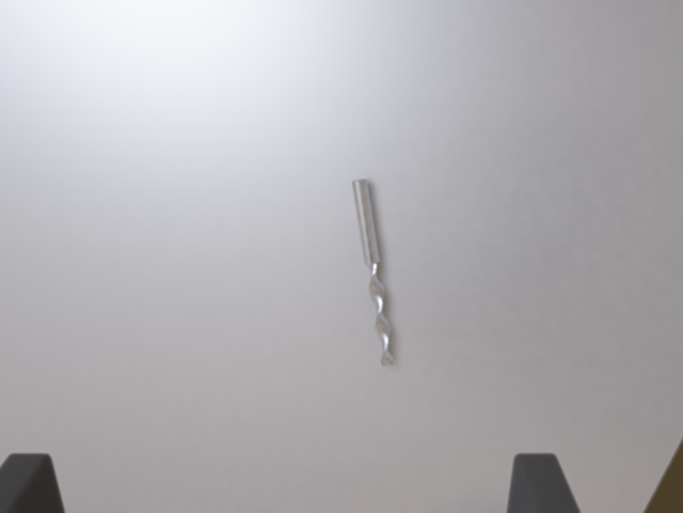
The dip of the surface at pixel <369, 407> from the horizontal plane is 0°.
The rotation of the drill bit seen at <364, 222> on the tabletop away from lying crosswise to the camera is 81°.
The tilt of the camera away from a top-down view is 15°.
